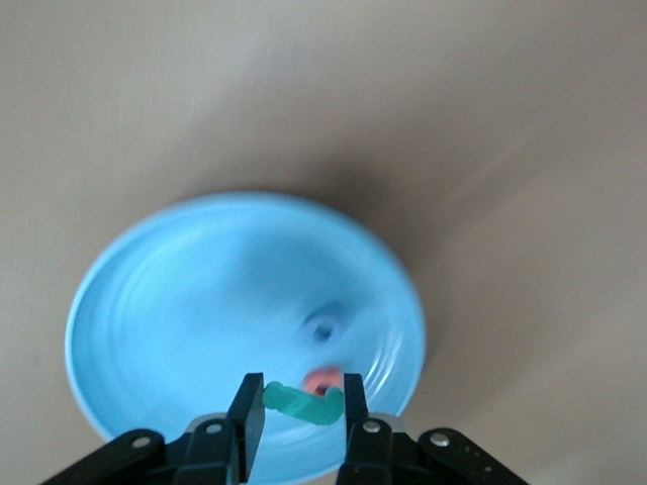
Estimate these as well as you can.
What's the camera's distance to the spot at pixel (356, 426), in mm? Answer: About 117mm from the camera.
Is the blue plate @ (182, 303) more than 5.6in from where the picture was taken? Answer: yes
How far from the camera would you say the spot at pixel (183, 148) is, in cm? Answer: 19.8cm or so.
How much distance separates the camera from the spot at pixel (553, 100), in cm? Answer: It's about 21.0cm away.
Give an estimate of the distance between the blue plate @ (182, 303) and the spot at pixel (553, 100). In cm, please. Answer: Close to 23.4cm.
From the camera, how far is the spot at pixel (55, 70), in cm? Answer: Roughly 18.0cm.
